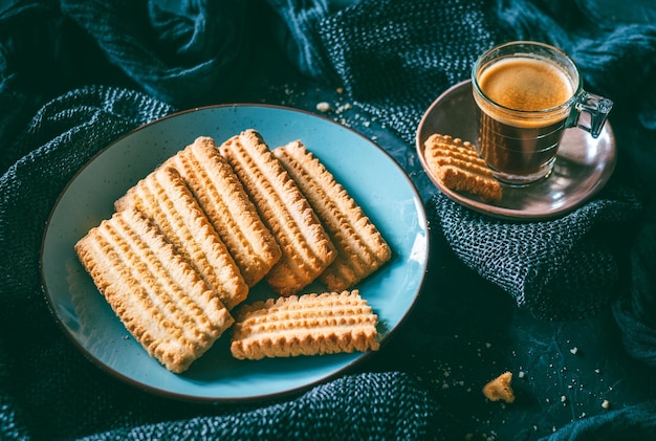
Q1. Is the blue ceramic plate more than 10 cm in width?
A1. Yes.

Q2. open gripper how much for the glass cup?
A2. 7.5 cm.

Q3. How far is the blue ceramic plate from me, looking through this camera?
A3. 57.0 cm.

